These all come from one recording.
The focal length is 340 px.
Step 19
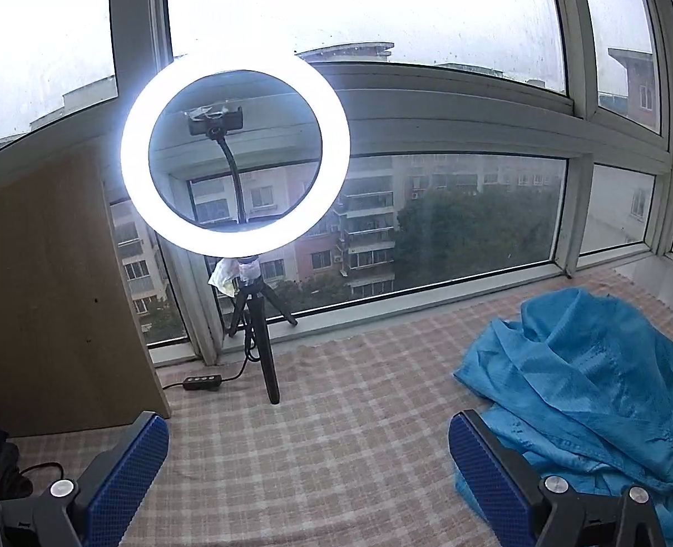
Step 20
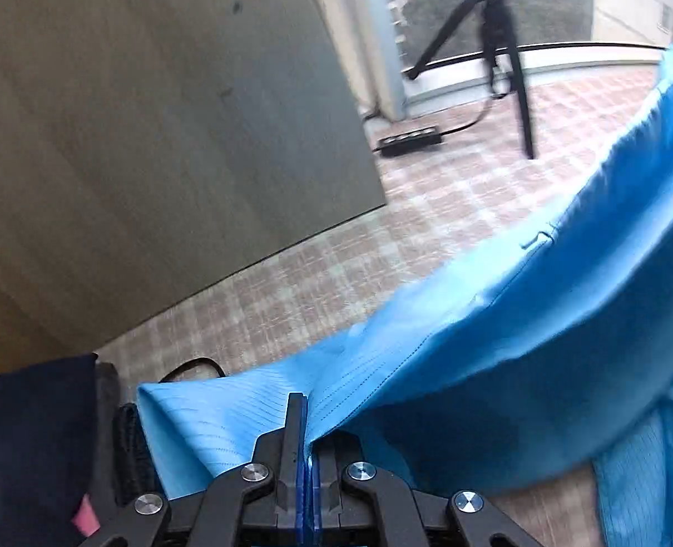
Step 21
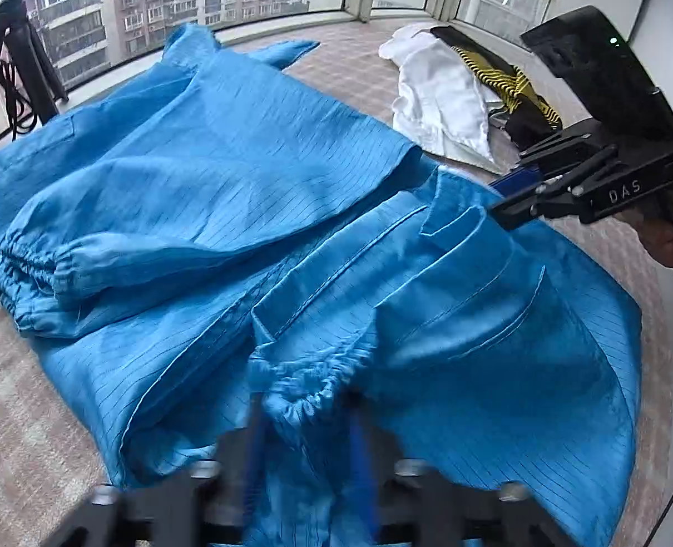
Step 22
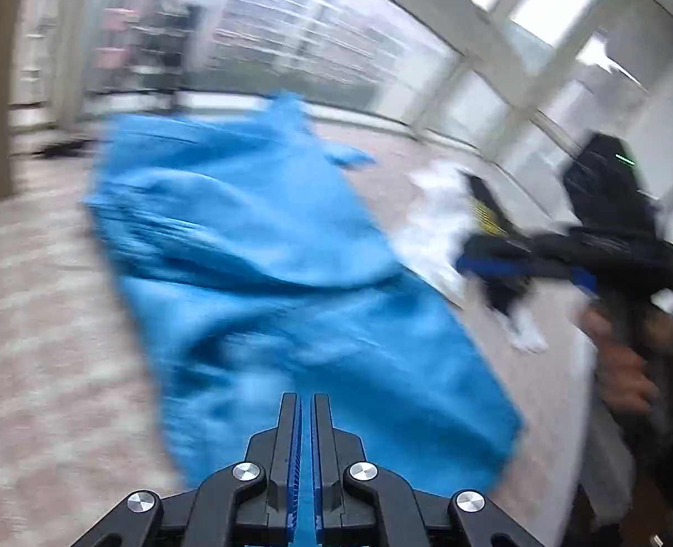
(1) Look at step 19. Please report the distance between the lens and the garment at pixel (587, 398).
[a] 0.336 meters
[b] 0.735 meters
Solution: [a] 0.336 meters
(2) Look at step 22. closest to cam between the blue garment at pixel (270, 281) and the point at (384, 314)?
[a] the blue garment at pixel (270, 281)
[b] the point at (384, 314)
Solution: [a] the blue garment at pixel (270, 281)
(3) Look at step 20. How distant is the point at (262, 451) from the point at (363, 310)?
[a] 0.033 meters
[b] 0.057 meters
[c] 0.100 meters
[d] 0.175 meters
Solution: [d] 0.175 meters
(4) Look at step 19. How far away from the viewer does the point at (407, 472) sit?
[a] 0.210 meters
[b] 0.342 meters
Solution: [b] 0.342 meters
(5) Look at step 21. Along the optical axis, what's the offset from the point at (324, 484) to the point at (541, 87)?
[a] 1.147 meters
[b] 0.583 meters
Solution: [b] 0.583 meters
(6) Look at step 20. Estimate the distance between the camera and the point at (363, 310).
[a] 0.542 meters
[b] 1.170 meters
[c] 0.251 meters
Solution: [c] 0.251 meters
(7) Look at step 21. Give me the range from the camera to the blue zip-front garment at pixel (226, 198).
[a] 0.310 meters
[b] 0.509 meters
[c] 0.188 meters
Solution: [c] 0.188 meters
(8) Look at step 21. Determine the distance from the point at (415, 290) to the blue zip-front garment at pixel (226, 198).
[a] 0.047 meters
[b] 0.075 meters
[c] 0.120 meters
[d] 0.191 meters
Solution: [c] 0.120 meters
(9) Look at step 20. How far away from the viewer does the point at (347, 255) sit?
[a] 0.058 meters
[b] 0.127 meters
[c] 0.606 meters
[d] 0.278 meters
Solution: [d] 0.278 meters
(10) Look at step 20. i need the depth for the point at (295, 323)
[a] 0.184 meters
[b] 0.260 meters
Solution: [b] 0.260 meters
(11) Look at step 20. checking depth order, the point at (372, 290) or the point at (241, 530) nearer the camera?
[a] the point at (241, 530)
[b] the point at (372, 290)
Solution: [a] the point at (241, 530)
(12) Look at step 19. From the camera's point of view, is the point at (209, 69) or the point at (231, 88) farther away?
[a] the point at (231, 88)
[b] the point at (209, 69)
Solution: [a] the point at (231, 88)
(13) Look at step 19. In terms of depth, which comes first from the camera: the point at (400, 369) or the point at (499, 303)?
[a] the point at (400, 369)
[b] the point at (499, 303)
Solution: [a] the point at (400, 369)
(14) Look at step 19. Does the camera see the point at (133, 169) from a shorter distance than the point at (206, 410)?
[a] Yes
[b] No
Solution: [a] Yes
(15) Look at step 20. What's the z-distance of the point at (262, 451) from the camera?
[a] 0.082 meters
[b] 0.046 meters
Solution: [a] 0.082 meters
